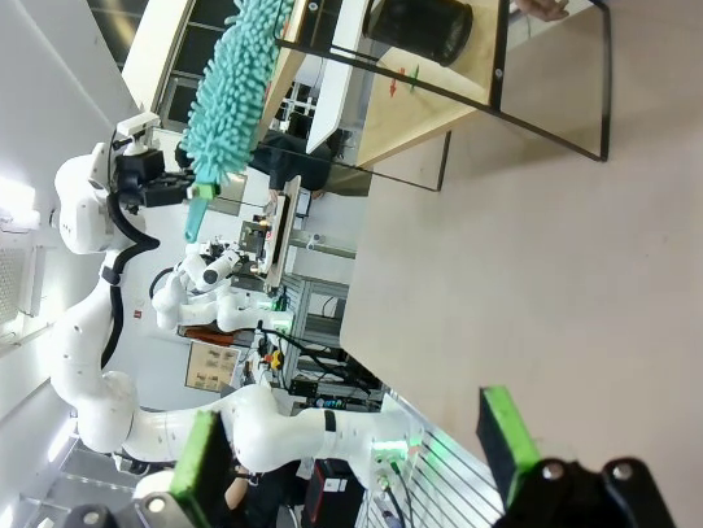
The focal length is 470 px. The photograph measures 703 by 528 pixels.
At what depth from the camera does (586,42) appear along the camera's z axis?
48.6 cm

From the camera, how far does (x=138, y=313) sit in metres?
5.168

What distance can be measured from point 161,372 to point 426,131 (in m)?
5.241

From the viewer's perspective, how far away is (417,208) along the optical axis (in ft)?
2.953

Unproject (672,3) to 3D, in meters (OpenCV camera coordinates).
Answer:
(0.335, -0.269, 0.348)

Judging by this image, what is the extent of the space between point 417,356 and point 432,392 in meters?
0.090

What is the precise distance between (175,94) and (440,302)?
16.220 ft

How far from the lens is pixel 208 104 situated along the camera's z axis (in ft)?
1.933

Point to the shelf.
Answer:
(467,87)

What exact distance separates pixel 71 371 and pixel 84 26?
3.011 m

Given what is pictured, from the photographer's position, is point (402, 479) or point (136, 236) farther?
point (402, 479)

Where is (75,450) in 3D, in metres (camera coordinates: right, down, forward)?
(-2.679, 1.831, 3.762)

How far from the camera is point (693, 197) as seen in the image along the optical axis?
330mm

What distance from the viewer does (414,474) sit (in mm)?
934

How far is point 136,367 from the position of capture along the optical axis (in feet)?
16.276

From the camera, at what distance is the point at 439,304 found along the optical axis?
29.46 inches

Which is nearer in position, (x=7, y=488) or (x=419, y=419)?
(x=419, y=419)

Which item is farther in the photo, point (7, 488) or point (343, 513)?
point (7, 488)
